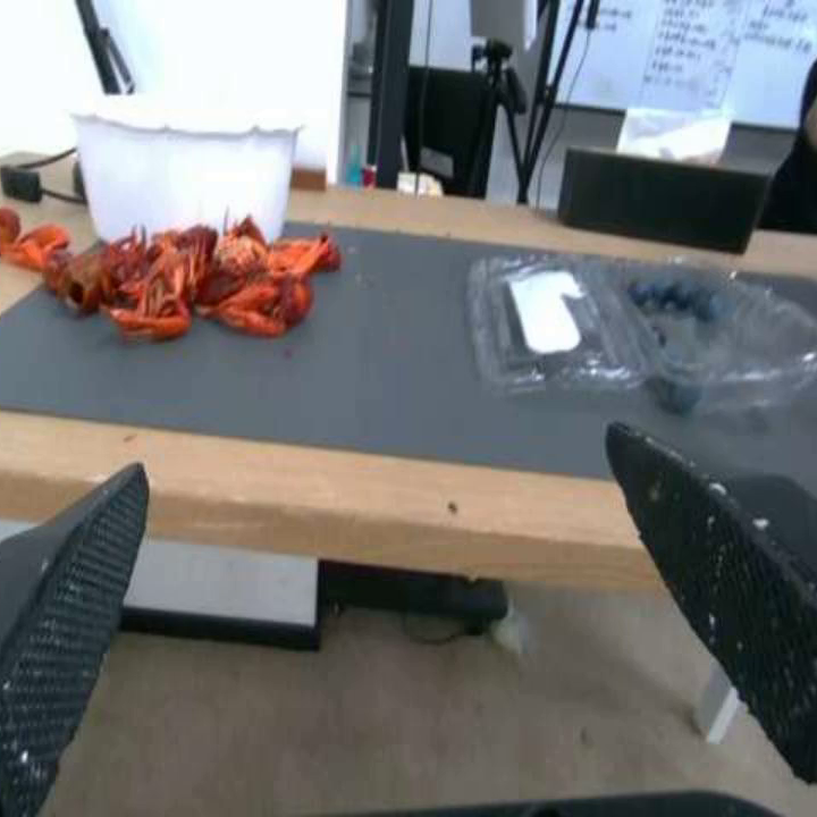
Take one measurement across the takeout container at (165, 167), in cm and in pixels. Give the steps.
Actual size ≈ 19.5 cm
Opposite edges: (82, 167), (291, 167)
Size in pixels = 291 − 82 = 209 px
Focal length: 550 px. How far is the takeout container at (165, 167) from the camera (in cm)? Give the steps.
Distance = focal length × actual size / size in pixels = 550 × 19.5 / 209 = 51.3 cm
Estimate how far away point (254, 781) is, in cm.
101.9
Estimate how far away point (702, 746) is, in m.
1.151
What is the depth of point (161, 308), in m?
0.389
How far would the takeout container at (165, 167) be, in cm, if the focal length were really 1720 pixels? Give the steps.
Distance = focal length × actual size / size in pixels = 1720 × 19.5 / 209 = 160.5 cm
